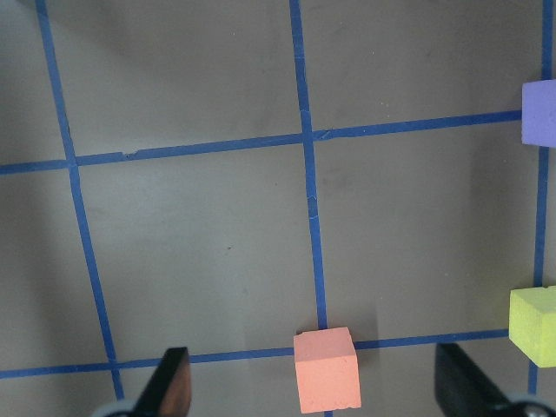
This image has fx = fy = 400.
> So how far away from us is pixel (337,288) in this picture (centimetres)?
It's about 44.3 cm away.
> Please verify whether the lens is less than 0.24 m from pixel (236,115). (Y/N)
N
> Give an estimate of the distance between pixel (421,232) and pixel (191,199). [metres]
Straight line: 0.245 m.
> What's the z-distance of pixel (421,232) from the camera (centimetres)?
42.7 cm or so.
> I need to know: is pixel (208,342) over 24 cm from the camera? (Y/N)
Y
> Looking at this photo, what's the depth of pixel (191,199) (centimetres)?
Depth: 42.3 cm.
